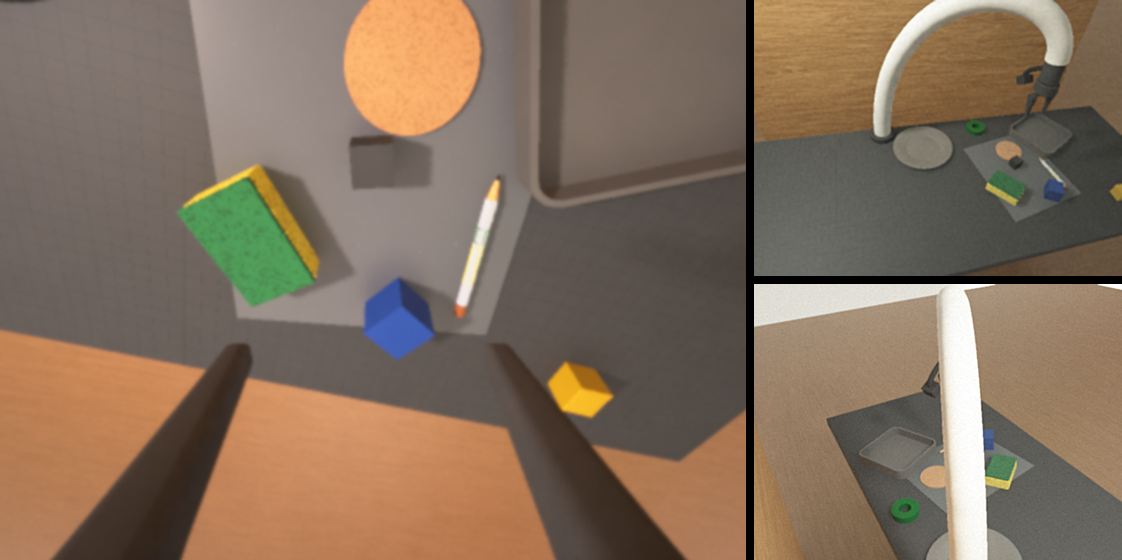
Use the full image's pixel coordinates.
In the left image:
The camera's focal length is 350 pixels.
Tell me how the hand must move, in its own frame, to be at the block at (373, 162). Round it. right: 0 cm, up: 0 cm and forward: 19 cm
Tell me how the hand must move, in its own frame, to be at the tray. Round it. right: 21 cm, up: 10 cm and forward: 21 cm
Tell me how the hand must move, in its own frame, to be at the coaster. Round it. right: 3 cm, up: 7 cm and forward: 22 cm
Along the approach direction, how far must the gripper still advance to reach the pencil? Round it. 21 cm
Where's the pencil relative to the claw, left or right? right
